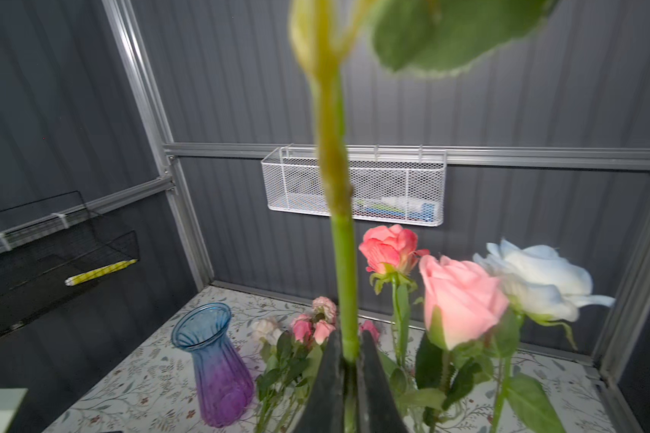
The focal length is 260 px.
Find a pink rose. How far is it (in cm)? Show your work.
Position in the image: (465, 292)
Edge pixels: (424, 304), (504, 295)
Span in pixels = √((504 − 424)² + (304 − 295)²) = 81 px
True span ≈ 5.5 cm
Distance = focal length × true span ÷ span in pixels = 260 × 5.5 ÷ 81 = 17.7 cm
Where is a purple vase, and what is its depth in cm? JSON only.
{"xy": [224, 381], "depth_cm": 50.5}
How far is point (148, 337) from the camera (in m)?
0.795
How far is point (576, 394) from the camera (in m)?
0.533
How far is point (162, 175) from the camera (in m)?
0.790
